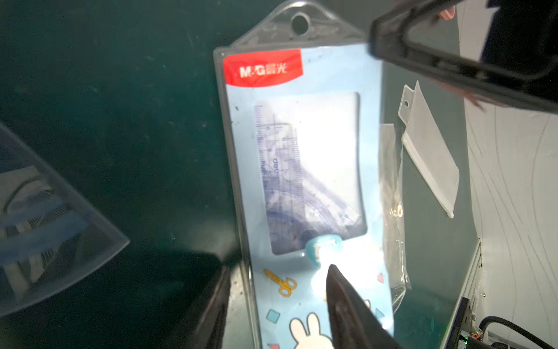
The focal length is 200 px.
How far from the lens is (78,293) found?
0.221ft

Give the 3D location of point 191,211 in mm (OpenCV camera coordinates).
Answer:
(-39, 19, 90)

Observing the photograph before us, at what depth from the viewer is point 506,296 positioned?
509mm

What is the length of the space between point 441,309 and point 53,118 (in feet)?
1.533

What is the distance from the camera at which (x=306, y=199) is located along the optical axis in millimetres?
111

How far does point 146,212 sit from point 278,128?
0.228 ft

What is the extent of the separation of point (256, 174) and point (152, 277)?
6.0cm

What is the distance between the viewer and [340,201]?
117 millimetres

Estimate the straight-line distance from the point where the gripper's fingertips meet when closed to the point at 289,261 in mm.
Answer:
13

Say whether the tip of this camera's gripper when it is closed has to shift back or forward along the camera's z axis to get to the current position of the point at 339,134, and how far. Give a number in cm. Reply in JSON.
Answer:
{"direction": "forward", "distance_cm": 1.9}

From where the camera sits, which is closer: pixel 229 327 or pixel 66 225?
pixel 66 225

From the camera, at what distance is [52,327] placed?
0.209ft

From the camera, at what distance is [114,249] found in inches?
2.89

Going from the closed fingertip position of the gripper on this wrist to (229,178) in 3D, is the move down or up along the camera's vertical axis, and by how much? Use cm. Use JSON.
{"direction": "up", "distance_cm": 4.6}

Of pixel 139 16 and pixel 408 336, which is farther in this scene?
pixel 408 336

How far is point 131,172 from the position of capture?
7.7 cm

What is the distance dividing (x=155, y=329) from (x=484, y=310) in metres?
0.825

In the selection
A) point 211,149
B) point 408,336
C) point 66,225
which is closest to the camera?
point 66,225

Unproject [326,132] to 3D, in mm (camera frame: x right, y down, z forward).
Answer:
(29, -19, 112)

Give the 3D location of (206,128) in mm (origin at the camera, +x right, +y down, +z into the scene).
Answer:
(-33, -18, 95)

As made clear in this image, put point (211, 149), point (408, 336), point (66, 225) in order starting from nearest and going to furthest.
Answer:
point (66, 225) → point (211, 149) → point (408, 336)

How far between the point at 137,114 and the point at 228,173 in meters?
0.044

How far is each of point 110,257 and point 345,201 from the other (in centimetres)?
11.4

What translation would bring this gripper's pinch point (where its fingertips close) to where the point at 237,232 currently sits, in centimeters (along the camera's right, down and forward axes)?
(-2.0, -1.9, 0.7)

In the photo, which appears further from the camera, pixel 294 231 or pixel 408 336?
pixel 408 336

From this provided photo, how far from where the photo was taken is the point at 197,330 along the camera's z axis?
62mm

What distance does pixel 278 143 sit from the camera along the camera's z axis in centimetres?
10.5
